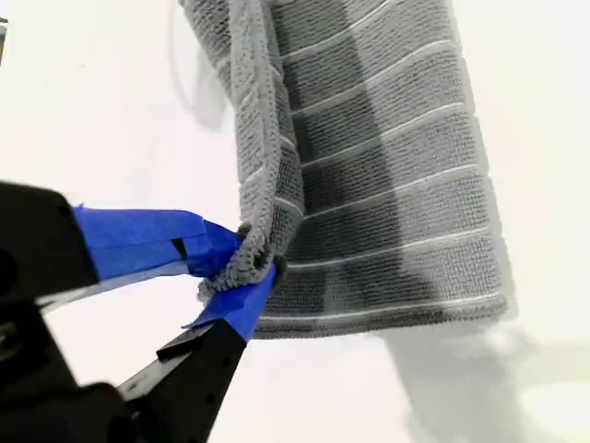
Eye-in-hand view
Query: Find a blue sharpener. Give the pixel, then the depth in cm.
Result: Not visible.
Query: How distant is the spot at (553, 405) from the spot at (563, 281) in cm?
Result: 4.7 centimeters.
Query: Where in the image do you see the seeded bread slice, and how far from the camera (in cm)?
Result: No seeded bread slice in this image.
